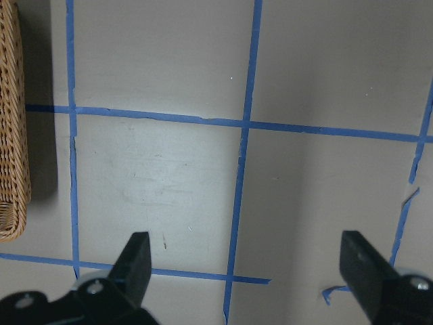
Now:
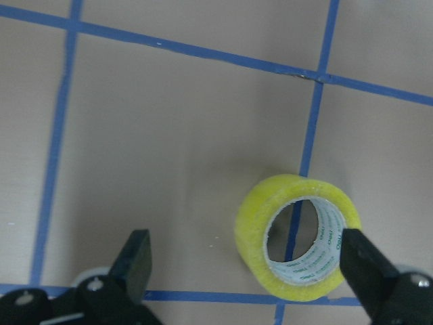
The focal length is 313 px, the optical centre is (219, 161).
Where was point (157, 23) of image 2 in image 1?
out of view
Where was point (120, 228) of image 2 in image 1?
[311, 90]
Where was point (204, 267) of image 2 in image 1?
[366, 116]
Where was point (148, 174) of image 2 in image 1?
[328, 53]
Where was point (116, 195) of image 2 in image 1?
[308, 68]
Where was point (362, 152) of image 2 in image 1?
out of view
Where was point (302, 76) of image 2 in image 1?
out of view
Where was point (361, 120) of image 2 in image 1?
out of view
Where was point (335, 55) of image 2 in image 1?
out of view
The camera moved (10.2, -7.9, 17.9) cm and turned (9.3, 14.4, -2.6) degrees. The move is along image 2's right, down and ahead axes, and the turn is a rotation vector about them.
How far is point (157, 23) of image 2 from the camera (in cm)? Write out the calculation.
Same point in image 1: out of view, so can't triangulate
Estimated depth ≈ 27.7 cm
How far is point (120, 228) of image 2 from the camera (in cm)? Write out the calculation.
Same point in image 1: (311, 90)
Lens distortion: small
Without the rotation = (311, 90) rotated by (-9.3, -14.4, 2.6) degrees = (230, 146)
Shift in x = 230 - 120 = 110 px
Pixels from centre = 230 - 219 = 11 px
Depth = (focal length * move right - pixels from centre * move ahead) / shift = (313 * 10.2 - 11 * 17.9) / 110 = (3192.6 - 196.9) / 110 = 2995.7 / 110 = 27.2 cm
